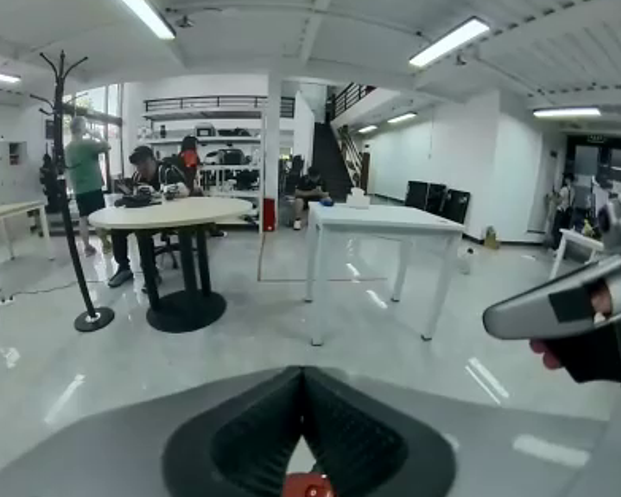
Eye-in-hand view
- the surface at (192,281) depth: 1247 millimetres.
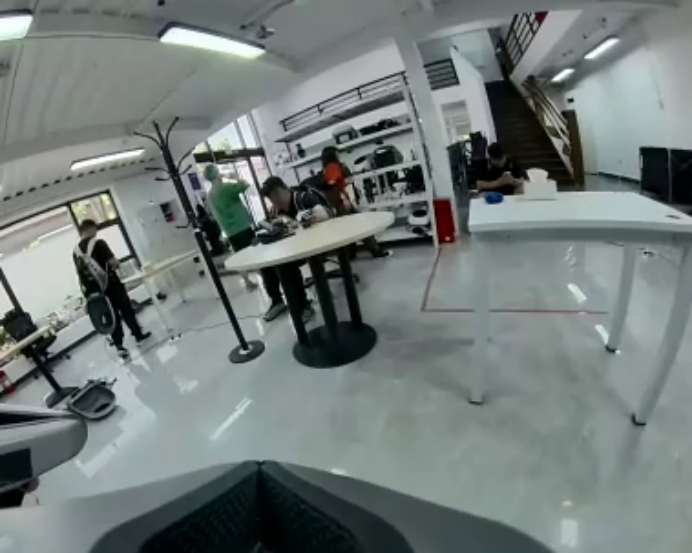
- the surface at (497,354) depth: 1326 millimetres.
